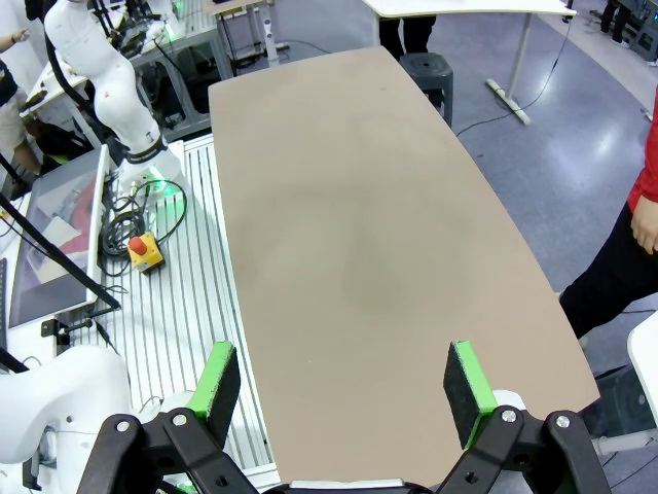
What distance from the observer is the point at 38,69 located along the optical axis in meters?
2.499

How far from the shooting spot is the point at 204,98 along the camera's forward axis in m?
2.143

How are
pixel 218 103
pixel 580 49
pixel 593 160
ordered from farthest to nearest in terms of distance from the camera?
pixel 580 49
pixel 593 160
pixel 218 103

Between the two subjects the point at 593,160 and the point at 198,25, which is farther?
the point at 593,160

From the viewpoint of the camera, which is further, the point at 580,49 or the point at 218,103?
the point at 580,49

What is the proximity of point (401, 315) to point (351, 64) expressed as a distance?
0.827 meters

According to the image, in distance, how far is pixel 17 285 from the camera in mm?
854

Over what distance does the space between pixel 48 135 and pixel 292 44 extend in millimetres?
2098

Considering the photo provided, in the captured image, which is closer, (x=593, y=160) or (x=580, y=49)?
(x=593, y=160)

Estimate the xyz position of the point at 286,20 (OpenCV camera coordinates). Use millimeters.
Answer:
(-441, -2329, 3138)

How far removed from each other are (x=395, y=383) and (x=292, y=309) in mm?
230

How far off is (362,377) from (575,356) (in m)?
0.415

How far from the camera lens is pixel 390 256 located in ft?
2.367

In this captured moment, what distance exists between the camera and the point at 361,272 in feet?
2.332

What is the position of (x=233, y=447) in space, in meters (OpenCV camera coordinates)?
(-0.200, 0.392, 0.681)

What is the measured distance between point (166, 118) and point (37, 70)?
6.889 ft

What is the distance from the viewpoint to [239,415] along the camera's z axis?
28.17 inches

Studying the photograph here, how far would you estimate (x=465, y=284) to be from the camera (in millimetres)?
681

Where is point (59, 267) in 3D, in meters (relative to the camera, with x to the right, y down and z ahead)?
(-0.784, 0.030, 0.872)

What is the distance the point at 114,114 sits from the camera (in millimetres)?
748

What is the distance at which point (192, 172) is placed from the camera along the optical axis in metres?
1.077

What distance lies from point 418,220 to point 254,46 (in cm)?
279.0

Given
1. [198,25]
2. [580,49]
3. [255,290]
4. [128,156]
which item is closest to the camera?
[255,290]
